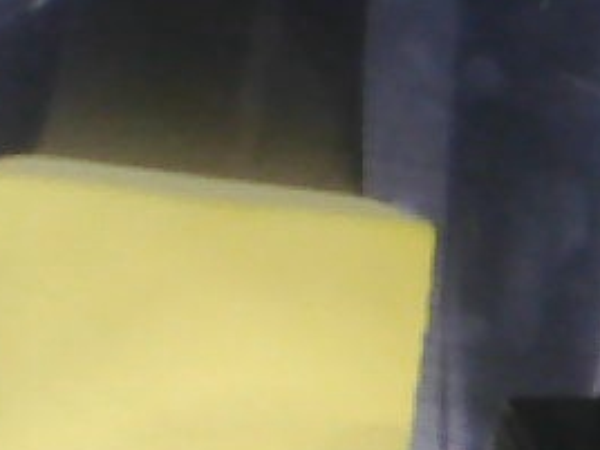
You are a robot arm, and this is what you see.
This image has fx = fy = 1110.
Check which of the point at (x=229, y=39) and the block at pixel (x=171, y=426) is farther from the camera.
the point at (x=229, y=39)

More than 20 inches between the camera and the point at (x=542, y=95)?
no

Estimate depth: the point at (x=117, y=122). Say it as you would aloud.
eight inches

